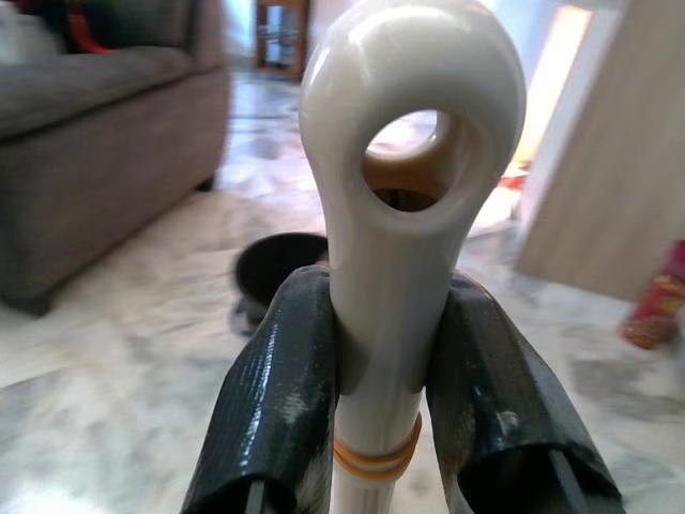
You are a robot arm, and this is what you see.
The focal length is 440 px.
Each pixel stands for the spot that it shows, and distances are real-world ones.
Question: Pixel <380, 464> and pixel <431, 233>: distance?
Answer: 0.070 m

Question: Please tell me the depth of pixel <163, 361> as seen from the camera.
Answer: 0.969 m

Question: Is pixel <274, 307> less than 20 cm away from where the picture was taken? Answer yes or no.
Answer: Yes

